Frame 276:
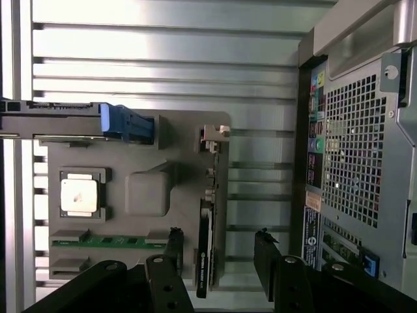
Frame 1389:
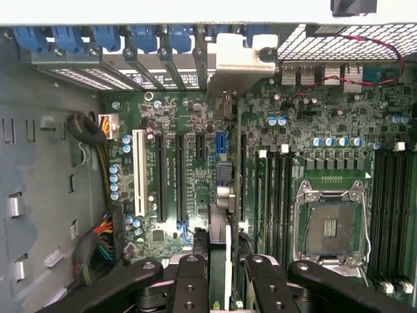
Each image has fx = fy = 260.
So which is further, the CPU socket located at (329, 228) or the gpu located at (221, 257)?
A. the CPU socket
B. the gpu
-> A
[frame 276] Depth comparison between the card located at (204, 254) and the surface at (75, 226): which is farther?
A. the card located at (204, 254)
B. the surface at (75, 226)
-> B
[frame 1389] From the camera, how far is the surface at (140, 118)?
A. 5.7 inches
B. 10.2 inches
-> B
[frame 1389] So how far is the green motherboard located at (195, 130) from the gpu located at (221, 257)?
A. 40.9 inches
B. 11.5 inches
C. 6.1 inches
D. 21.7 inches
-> C
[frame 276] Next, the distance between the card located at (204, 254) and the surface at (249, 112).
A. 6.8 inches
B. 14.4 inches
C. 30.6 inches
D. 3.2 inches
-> A
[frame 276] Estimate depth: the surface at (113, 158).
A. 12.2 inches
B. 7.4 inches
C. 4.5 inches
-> A
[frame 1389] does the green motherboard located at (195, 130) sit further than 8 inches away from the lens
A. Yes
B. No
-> A
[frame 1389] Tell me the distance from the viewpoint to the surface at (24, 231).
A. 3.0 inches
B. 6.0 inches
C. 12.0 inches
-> B
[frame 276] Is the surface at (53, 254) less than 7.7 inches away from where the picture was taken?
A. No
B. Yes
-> A
